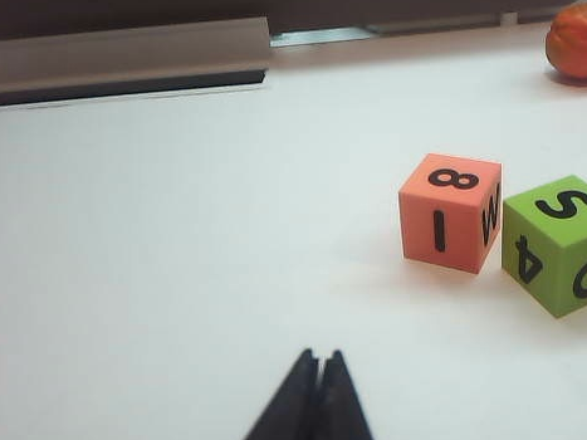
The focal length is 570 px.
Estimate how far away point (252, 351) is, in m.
0.309
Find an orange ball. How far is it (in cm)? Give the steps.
Pixel: (586, 39)
Edges: (586, 3), (586, 78)
Span in pixels = 78 − 3 = 75 px
True span ≈ 7.4 cm
Depth = focal length × true span / span in pixels = 570 × 7.4 / 75 = 56.2 cm
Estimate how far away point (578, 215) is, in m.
0.307
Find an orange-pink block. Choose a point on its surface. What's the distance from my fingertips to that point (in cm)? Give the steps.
Where the fingertips would meet: pixel (323, 374), depth ≈ 9.6 cm
Orange-pink block: pixel (449, 200), depth ≈ 33.1 cm
Forward = object depth − fingertip depth = 33.1 − 9.6 = 23.5 cm
Right of the fingertips ≈ 5.1 cm
Down from the fingertips ≈ -0.9 cm
Distance = √(forward² + right² + down²) = √(23.5² + 5.1² + (-0.9)²) = 24.1 cm
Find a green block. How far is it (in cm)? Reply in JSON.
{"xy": [568, 235], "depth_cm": 29.3}
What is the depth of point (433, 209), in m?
0.337
